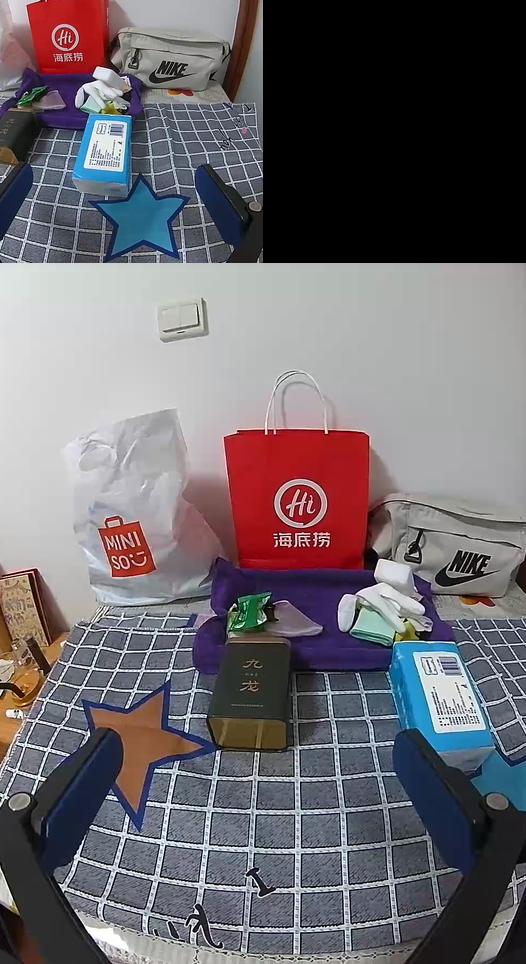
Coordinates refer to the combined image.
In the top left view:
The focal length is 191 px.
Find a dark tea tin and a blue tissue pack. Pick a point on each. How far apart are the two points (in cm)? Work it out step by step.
Dark tea tin: pixel (12, 136), depth ~ 34.0 cm
Blue tissue pack: pixel (105, 153), depth ~ 31.7 cm
Gap across the image ~ 19.1 cm
Depth gap = 34.0 - 31.7 = 2.3 cm
Distance = sqrt(gap across the image**2 + depth gap**2) = sqrt(19.1**2 + 2.3**2) = 19.2 cm
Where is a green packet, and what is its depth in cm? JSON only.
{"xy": [32, 95], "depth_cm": 49.4}
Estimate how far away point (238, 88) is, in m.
0.653
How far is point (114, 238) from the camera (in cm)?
24.6
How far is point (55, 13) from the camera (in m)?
0.477
